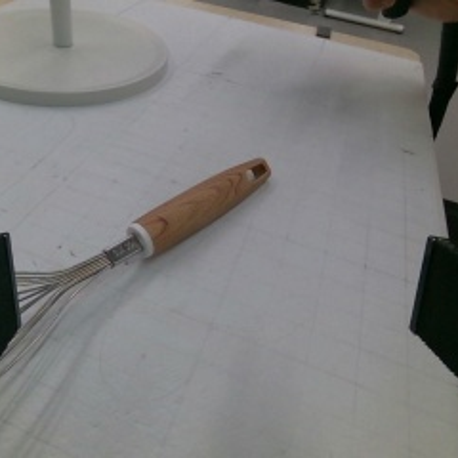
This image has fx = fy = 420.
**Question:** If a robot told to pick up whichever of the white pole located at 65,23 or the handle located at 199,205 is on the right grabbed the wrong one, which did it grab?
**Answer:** the white pole

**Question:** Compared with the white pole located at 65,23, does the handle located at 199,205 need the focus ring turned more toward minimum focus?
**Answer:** yes

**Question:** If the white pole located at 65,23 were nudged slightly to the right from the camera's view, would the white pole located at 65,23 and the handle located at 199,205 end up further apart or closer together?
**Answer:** closer together

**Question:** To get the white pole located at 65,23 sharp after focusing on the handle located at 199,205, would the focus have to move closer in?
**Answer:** no

